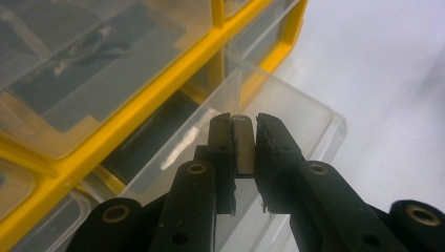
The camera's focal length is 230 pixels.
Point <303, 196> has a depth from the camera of 64 millimetres.
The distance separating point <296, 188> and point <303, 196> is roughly 6 millimetres.
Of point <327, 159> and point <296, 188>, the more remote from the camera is point <327, 159>.
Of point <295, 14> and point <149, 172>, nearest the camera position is point <149, 172>.
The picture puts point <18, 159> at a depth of 80 millimetres.
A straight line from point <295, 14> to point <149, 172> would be 216 millimetres long.
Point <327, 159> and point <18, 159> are 229 millimetres apart.
